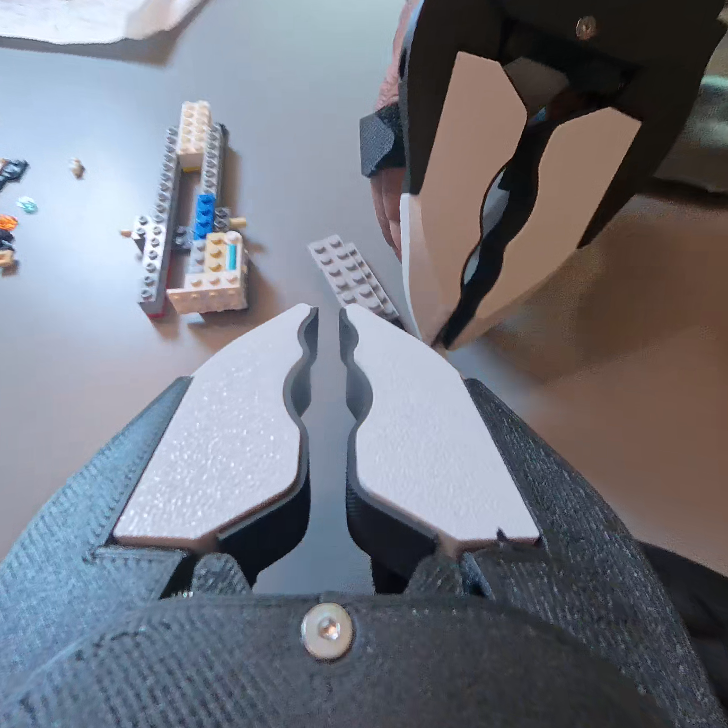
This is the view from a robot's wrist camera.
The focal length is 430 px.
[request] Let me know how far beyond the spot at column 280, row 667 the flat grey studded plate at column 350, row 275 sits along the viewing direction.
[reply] The front-to-back separation from the spot at column 280, row 667 back to the flat grey studded plate at column 350, row 275 is 14.6 centimetres.
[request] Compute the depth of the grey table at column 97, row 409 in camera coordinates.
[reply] From the lens, the grey table at column 97, row 409 is about 17.3 centimetres away.
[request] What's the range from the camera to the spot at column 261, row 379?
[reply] The spot at column 261, row 379 has a depth from the camera of 9.4 centimetres.
